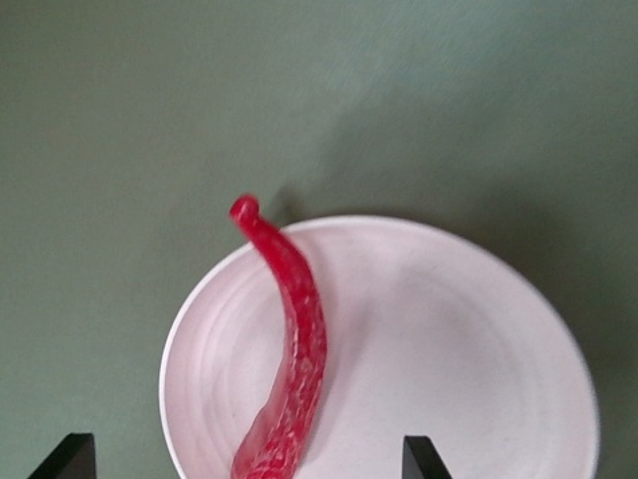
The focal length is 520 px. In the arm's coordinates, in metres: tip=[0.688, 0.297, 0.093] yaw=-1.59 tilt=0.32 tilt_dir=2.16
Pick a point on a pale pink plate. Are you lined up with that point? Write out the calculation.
Pale pink plate: at (455, 365)
Going straight down, the gripper lands at: (300, 352)
Error right in the picture ≈ 0.066 m
Error up in the picture ≈ -0.014 m
Picture right, in the arm's axes = (cos(yaw), sin(yaw)) = (cos(-1.59), sin(-1.59)) = (-0.019, -1.000)
Picture up, in the arm's axes = (-sin(yaw), cos(yaw)) = (1.000, -0.019)
Move = error right · picture right + error up · picture up = 0.066 · (-0.019, -1.000) + (-0.014) · (1.000, -0.019) = (-0.015, -0.066) m
New position = tip + move = (0.688, 0.297) + (-0.015, -0.066) = (0.673, 0.231) m
Length of the move = √((-0.015)² + (-0.066)²) = 0.068 m
Lined up (within 0.02 m)? 0.068 ≥ 0.02, so no
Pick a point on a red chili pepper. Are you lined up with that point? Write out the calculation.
Red chili pepper: at (287, 372)
Going straight down, the gripper lands at: (300, 352)
Error right in the picture ≈ -0.007 m
Error up in the picture ≈ -0.011 m
Picture right, in the arm's axes = (cos(yaw), sin(yaw)) = (cos(-1.59), sin(-1.59)) = (-0.019, -1.000)
Picture up, in the arm's axes = (-sin(yaw), cos(yaw)) = (1.000, -0.019)
Move = error right · picture right + error up · picture up = -0.007 · (-0.019, -1.000) + (-0.011) · (1.000, -0.019) = (-0.011, 0.007) m
New position = tip + move = (0.688, 0.297) + (-0.011, 0.007) = (0.677, 0.304) m
Length of the move = √((-0.011)² + 0.007²) = 0.013 m
Lined up (within 0.02 m)? 0.013 < 0.02, so yes
